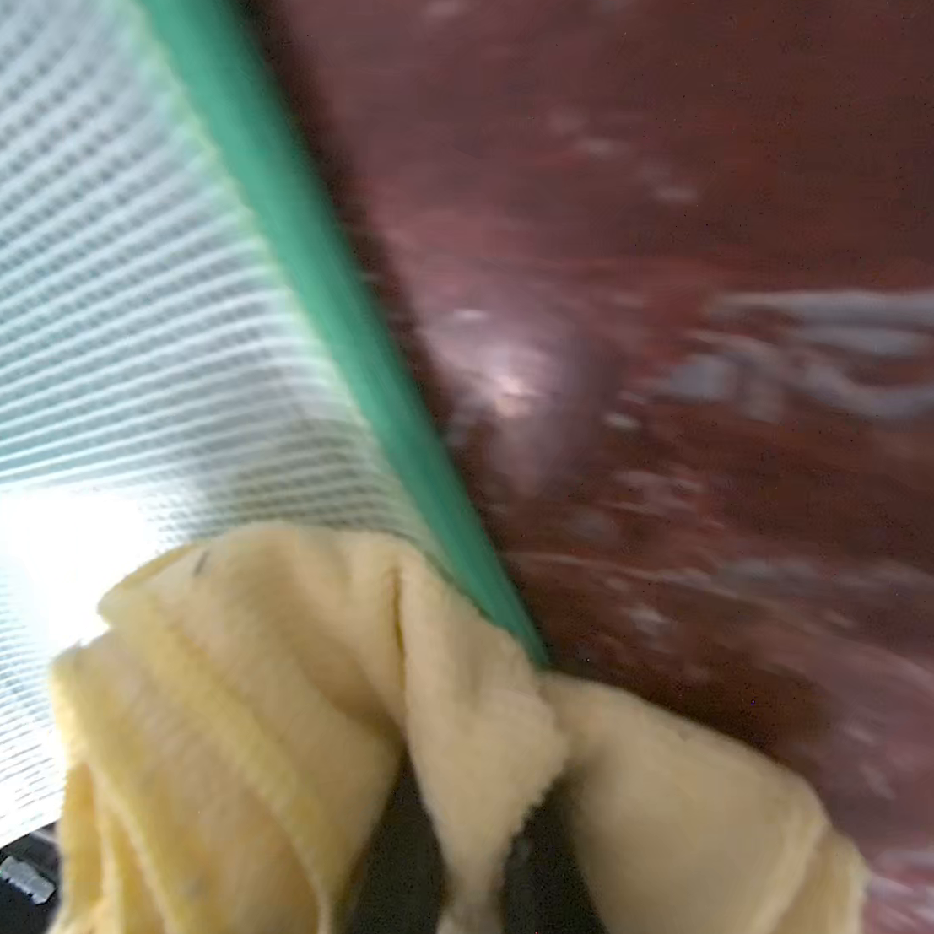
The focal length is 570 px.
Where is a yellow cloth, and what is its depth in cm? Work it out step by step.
Pixel: (287, 655)
Edges: (62, 735), (718, 735)
Size in the image = 718 − 62 = 656 px
True size ≈ 9.1 cm
Depth = focal length × true size / size in the image = 570 × 9.1 / 656 = 7.9 cm
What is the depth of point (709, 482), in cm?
6.8
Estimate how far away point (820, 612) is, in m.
0.072
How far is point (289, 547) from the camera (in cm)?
8.2
